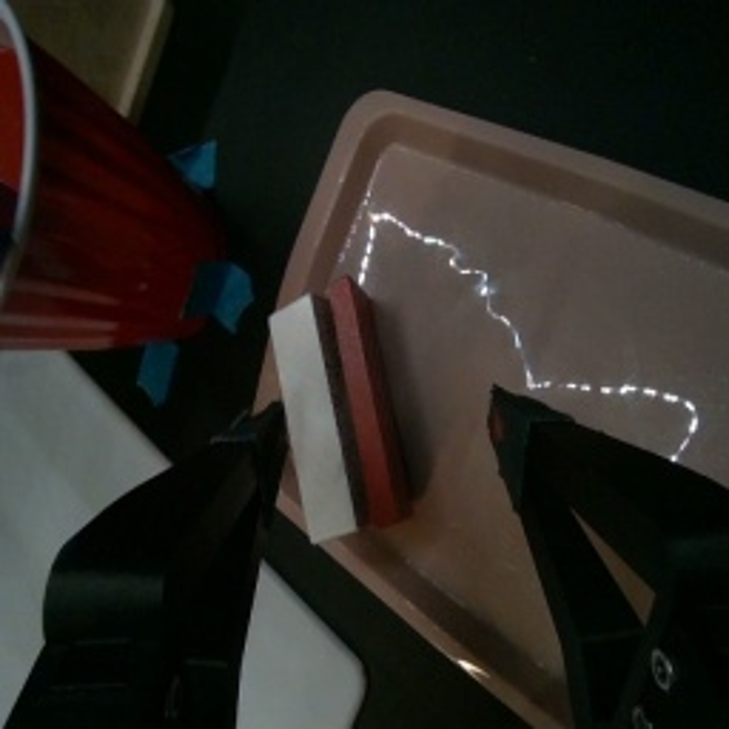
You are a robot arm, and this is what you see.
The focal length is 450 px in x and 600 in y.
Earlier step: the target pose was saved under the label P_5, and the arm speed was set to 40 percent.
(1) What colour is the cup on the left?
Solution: The cup is red.
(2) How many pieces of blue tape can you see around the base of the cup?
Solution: Three pieces
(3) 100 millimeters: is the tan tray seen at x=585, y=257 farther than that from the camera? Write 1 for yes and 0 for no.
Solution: 1
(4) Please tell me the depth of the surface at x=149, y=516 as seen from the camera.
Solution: 82 millimeters
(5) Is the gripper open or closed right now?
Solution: The gripper is open.
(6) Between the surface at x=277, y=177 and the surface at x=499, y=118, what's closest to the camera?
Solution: the surface at x=499, y=118
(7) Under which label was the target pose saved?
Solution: P_5
